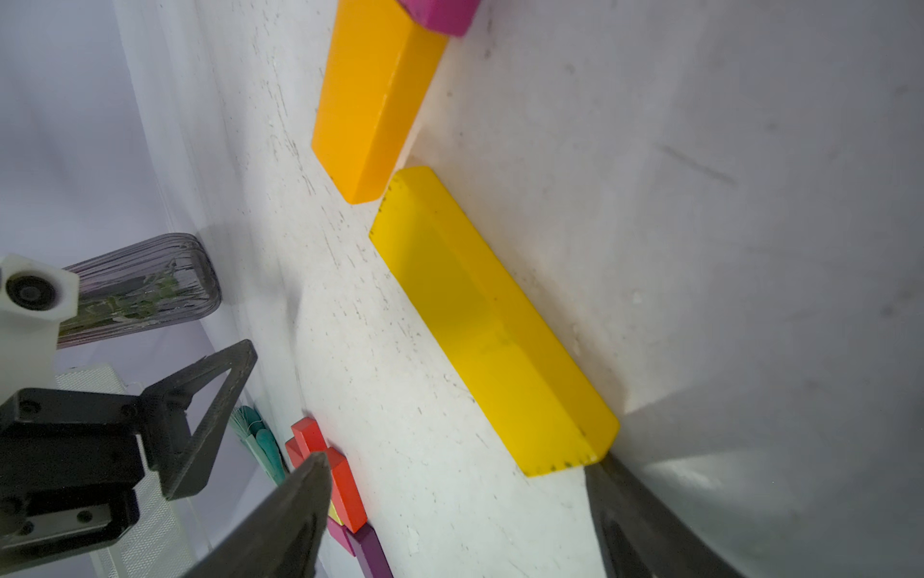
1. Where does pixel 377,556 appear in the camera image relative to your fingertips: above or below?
below
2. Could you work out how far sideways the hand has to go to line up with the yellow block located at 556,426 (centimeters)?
right: 2.5
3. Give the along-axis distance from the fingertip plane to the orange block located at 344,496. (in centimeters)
10.1
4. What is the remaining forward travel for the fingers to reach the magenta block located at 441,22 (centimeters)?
3.0
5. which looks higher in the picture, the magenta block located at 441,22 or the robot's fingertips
the magenta block located at 441,22
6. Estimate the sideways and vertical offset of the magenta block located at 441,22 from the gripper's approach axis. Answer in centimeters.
left: 0.4 and up: 10.5
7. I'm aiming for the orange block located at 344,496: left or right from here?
left
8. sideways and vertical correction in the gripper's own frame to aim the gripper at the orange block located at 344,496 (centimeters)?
left: 9.2 and down: 17.5
